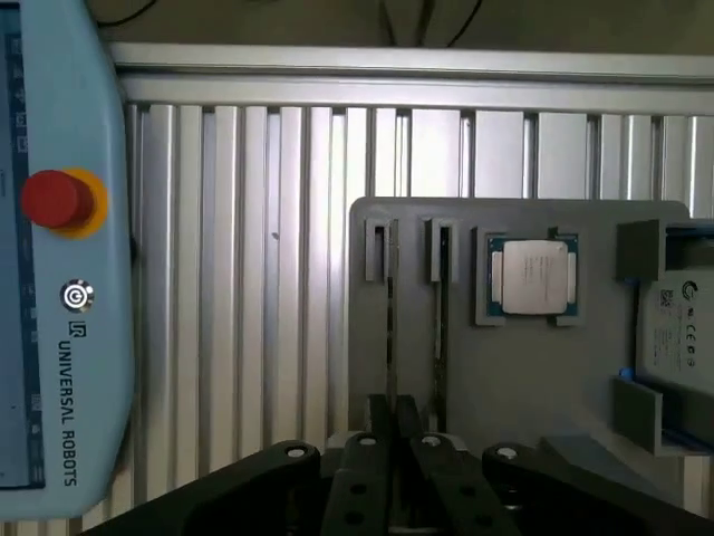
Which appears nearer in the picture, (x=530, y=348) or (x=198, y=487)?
(x=198, y=487)

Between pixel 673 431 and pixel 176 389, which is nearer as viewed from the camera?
pixel 673 431

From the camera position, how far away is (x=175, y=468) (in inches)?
10.65

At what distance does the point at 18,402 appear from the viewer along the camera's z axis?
0.238 m

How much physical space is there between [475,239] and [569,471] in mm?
176

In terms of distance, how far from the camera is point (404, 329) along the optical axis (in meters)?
0.262

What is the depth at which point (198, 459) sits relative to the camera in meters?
0.270

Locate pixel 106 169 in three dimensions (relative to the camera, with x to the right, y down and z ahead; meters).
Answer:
(-0.132, -0.055, 0.230)

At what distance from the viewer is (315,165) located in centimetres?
27.1

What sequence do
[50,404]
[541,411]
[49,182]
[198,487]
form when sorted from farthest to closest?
[541,411]
[50,404]
[49,182]
[198,487]

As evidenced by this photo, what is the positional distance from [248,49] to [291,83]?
1.30 inches

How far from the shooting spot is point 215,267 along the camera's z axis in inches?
10.63

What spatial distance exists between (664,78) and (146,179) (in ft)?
1.081

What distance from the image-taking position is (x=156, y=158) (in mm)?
269

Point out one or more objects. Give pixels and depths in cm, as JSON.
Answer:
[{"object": "grey slotted tray", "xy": [526, 379], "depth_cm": 26.2}]

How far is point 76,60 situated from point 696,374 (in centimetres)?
35.3

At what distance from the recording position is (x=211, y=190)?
0.273 m

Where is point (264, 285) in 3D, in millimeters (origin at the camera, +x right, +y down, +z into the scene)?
(-57, 8, 273)
